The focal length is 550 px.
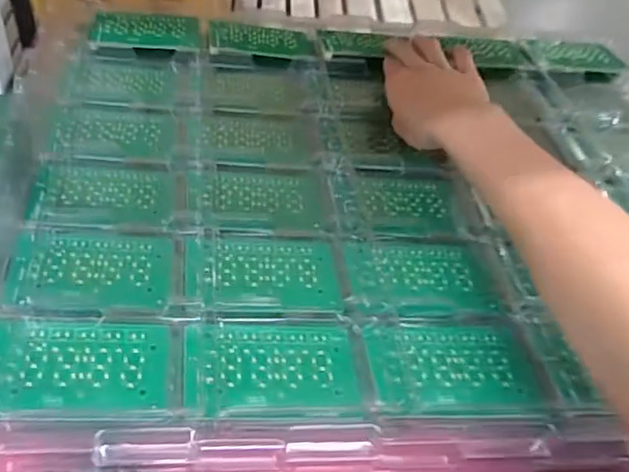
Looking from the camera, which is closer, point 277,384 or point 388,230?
point 277,384

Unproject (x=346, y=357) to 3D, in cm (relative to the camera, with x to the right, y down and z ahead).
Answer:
(1.8, 7.6, 36.9)

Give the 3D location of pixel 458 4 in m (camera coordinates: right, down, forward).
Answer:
(0.514, -0.841, 2.022)

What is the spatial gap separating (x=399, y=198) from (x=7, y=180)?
1.015ft

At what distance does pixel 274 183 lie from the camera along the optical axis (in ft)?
1.477

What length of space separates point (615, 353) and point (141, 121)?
37.0cm

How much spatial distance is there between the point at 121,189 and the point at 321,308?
0.579ft

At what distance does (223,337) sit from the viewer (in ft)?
1.169

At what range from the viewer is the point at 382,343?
37.8 cm

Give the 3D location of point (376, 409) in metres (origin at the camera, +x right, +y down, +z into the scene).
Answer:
(0.035, 0.101, 0.350)

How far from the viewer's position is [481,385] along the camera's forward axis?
377 mm

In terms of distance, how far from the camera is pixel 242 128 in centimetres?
48.3

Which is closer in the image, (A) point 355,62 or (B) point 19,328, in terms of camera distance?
(B) point 19,328

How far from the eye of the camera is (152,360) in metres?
0.338

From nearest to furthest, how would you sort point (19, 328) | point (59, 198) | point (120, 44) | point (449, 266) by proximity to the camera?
1. point (19, 328)
2. point (59, 198)
3. point (449, 266)
4. point (120, 44)

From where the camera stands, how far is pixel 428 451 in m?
0.353

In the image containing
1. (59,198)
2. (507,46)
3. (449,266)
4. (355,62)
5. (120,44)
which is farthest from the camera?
(507,46)

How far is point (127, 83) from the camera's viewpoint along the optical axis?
1.599 feet

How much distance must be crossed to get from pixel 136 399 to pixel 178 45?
346mm

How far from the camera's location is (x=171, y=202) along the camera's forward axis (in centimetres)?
41.4

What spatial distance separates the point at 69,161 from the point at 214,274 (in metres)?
0.156

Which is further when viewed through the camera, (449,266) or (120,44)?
(120,44)

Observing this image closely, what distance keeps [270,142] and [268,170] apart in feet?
0.117
